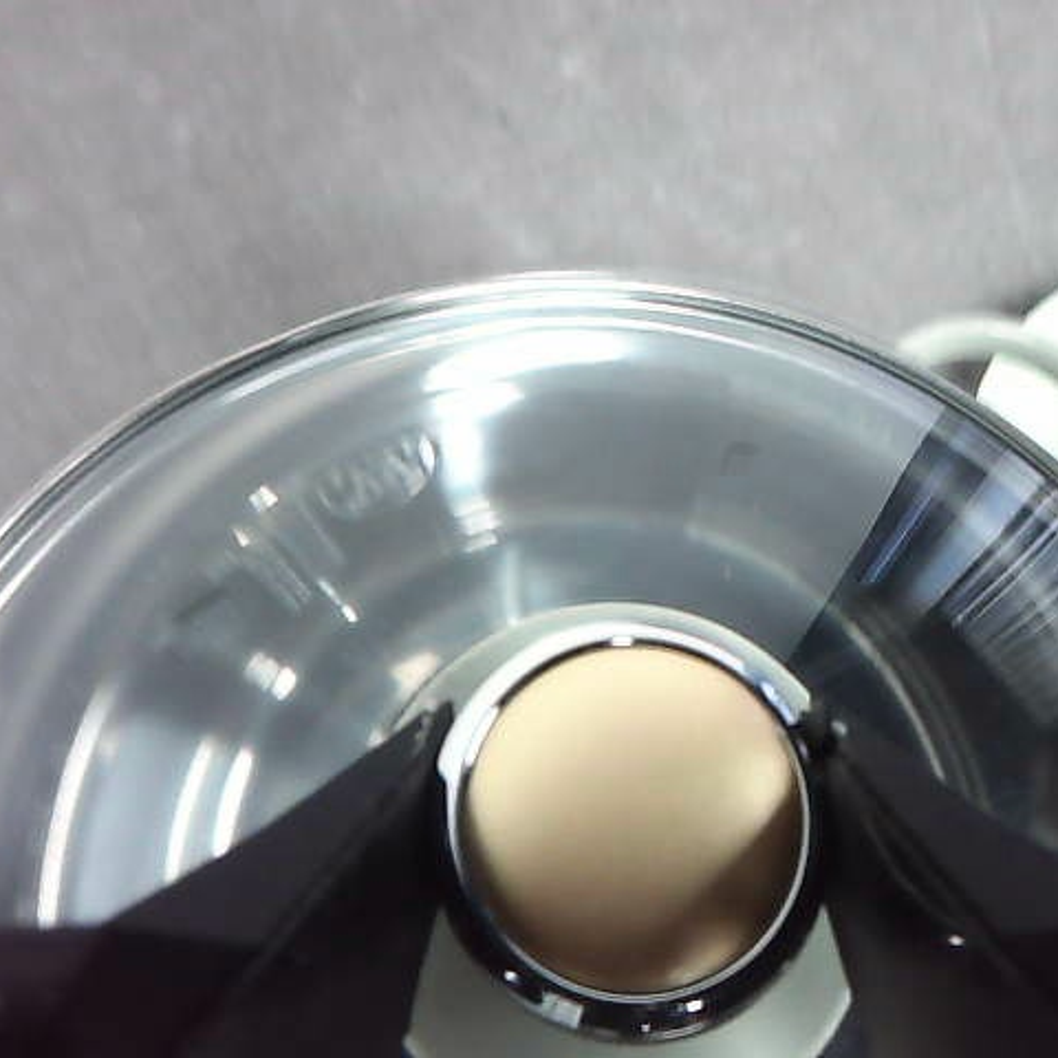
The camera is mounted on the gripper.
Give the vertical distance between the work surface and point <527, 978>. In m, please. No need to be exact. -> About 0.22 meters
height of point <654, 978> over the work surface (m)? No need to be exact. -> About 0.22 meters
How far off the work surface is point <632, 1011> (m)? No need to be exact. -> About 0.22 meters
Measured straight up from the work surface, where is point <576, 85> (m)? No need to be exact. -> About 0.00 meters
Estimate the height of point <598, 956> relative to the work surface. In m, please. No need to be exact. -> About 0.22 meters
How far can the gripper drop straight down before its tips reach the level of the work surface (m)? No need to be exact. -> About 0.19 meters
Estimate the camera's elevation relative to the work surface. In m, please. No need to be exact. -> About 0.33 meters
